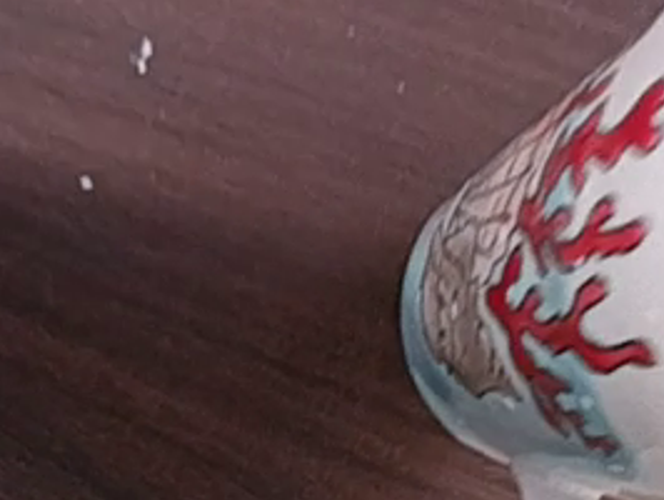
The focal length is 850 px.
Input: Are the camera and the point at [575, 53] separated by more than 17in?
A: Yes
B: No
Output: B
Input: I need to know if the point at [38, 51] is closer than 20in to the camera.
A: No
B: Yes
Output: B
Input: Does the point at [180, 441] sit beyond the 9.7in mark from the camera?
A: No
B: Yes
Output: A
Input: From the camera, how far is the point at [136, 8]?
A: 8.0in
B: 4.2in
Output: A
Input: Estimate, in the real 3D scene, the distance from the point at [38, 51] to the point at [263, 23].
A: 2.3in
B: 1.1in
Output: A
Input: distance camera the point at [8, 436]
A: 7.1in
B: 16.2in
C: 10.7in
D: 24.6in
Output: A
